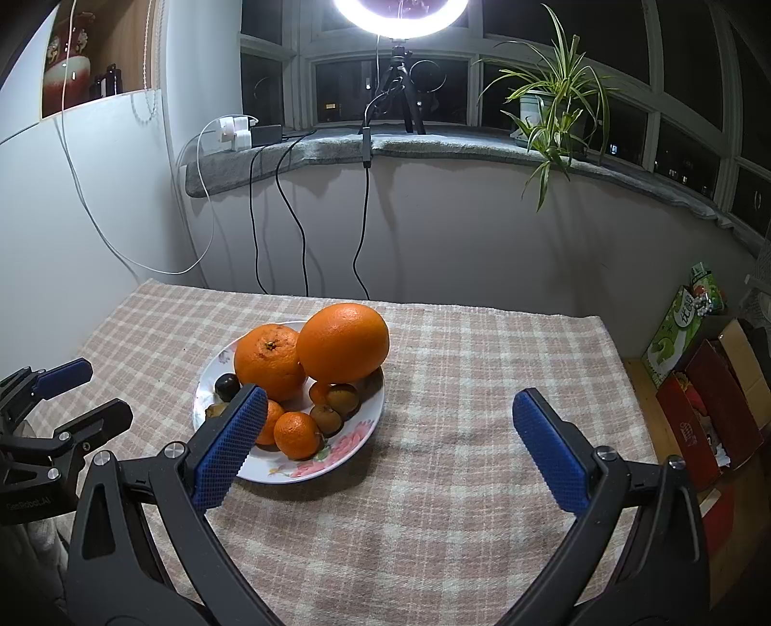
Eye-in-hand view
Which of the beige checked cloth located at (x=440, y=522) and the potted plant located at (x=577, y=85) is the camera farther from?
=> The potted plant.
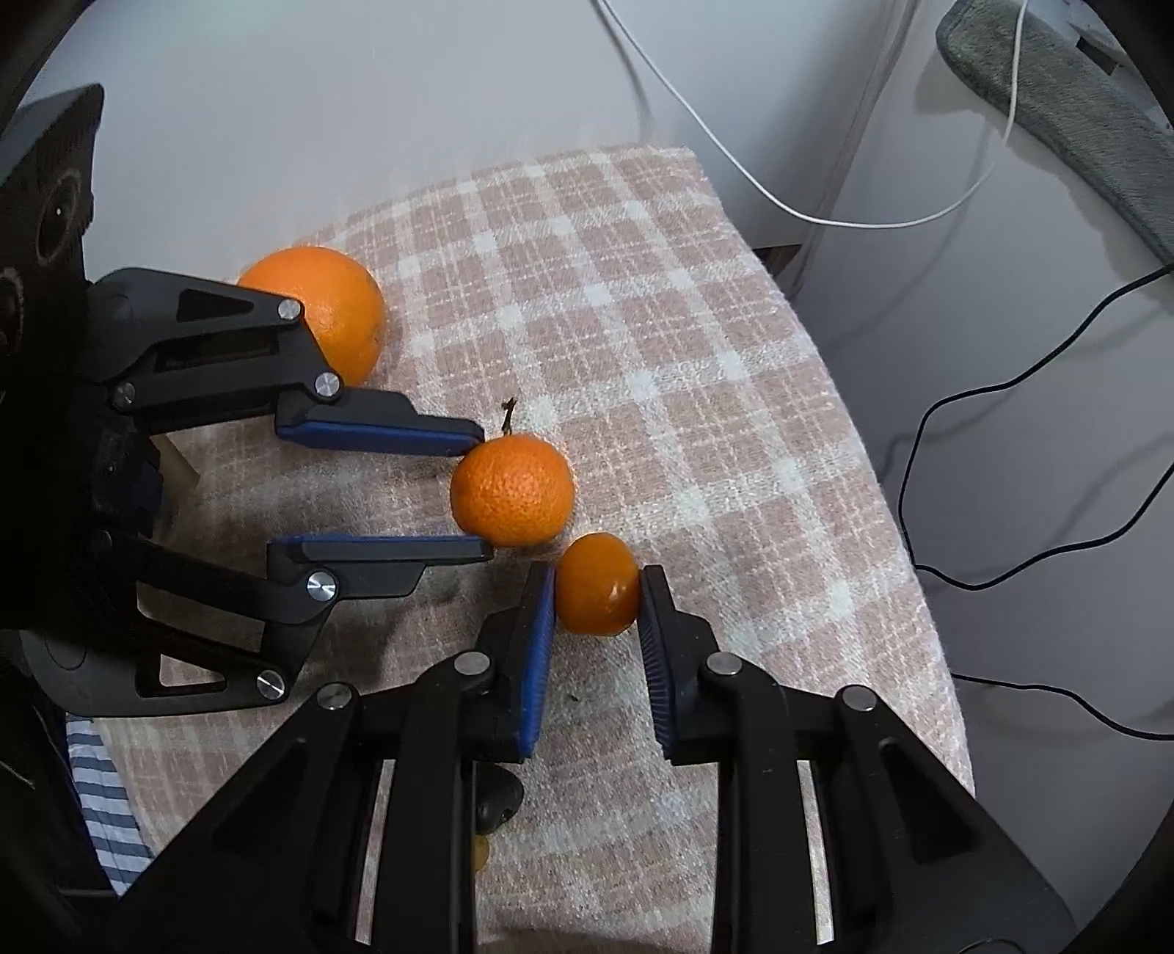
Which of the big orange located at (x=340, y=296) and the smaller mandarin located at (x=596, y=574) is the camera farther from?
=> The big orange.
